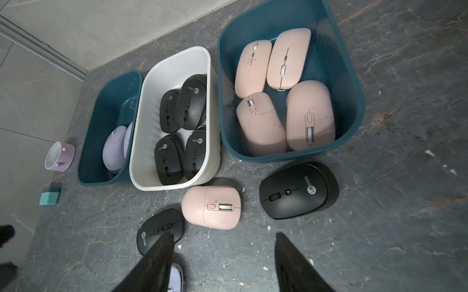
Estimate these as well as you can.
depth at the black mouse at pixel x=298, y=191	20 cm
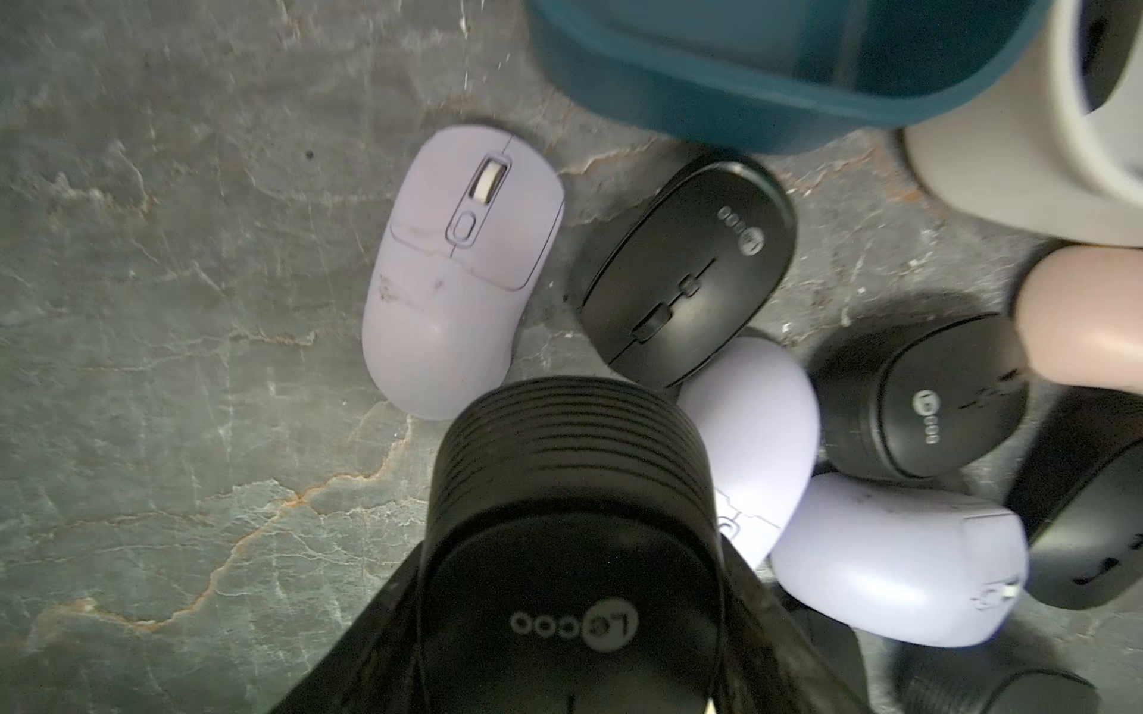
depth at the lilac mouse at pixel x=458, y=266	14 cm
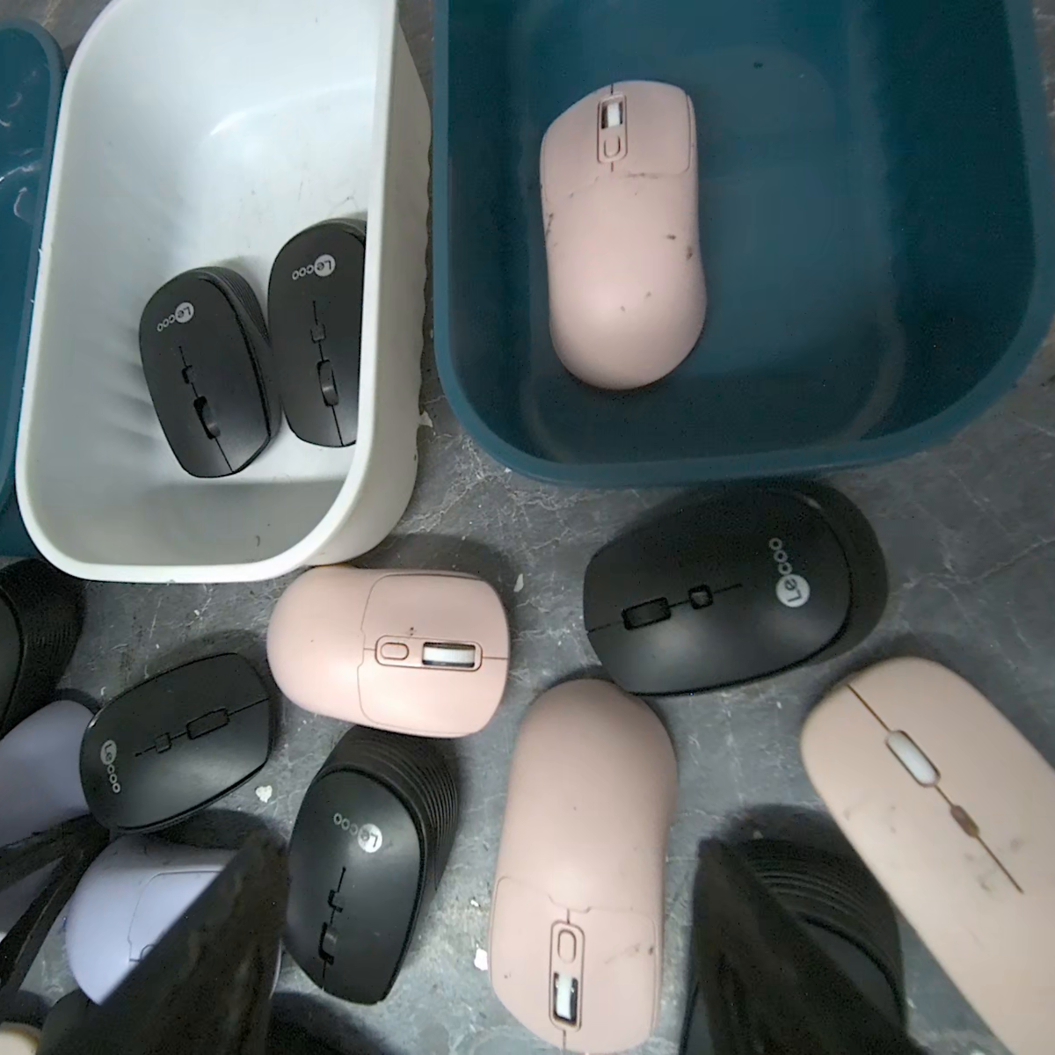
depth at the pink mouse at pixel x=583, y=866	19 cm
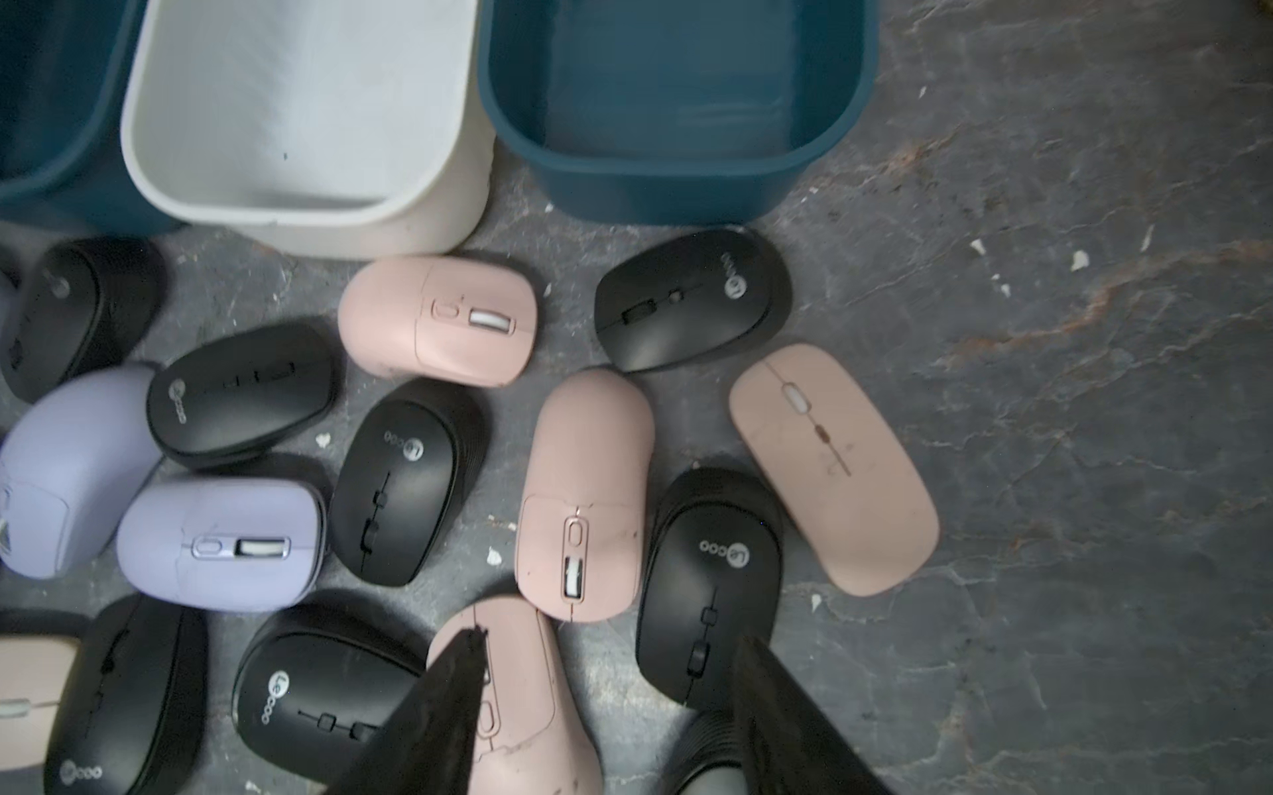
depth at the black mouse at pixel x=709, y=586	19 cm
